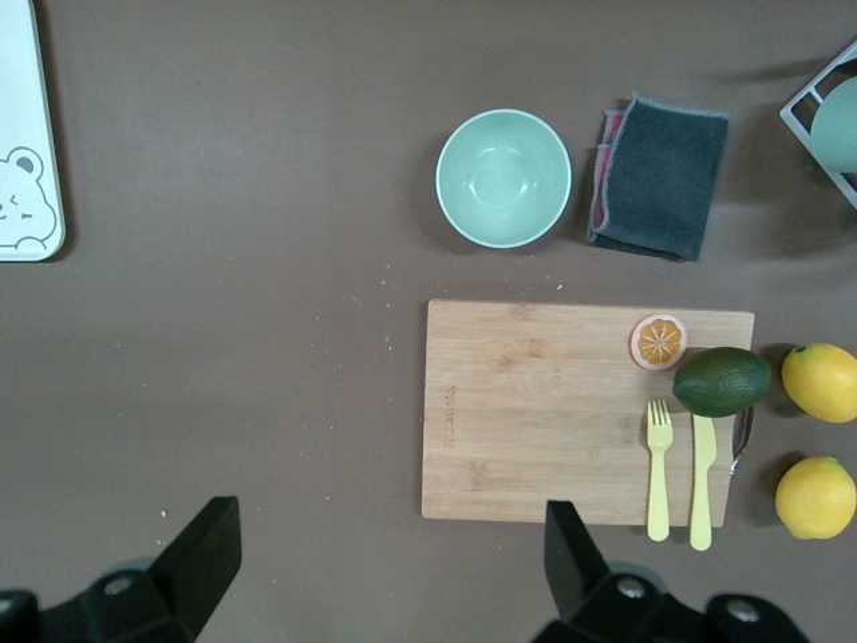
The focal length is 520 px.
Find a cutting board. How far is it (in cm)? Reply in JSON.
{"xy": [576, 409], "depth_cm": 53.7}
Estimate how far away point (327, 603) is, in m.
0.599
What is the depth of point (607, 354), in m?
0.525
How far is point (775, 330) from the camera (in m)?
0.531
